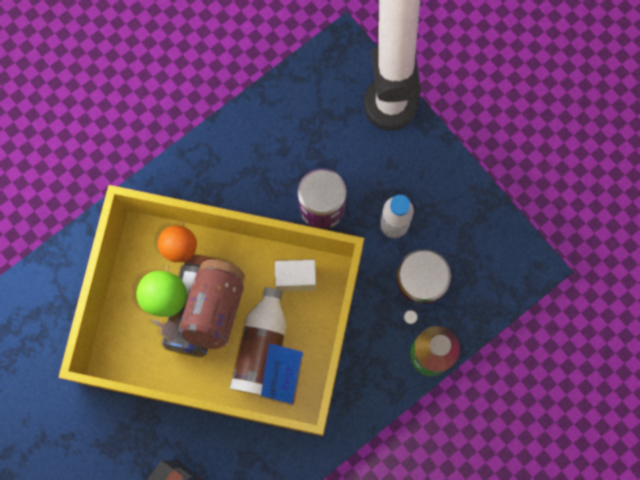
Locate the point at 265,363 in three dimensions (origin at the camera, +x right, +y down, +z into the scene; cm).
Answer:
(-8.4, 19.0, 165.6)

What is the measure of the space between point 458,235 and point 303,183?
280 millimetres

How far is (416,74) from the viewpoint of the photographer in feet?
5.325

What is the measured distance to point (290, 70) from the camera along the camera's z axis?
181.8cm

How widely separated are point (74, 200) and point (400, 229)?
41.78 inches

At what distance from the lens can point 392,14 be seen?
53.87 inches

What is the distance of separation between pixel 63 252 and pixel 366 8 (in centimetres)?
113.5

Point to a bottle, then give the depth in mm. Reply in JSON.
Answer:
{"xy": [258, 341], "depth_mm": 1659}

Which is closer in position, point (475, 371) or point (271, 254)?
point (271, 254)

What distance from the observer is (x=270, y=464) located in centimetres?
168.8

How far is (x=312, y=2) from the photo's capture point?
2.585m

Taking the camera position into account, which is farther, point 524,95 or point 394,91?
point 524,95

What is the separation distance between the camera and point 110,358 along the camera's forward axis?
172.0 cm

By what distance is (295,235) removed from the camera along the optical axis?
167.3 centimetres

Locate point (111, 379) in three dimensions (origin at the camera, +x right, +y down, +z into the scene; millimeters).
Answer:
(-332, 222, 1714)

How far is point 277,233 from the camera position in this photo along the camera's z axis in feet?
5.537

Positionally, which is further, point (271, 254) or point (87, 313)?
point (271, 254)

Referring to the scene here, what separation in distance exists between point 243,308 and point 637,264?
1110 millimetres
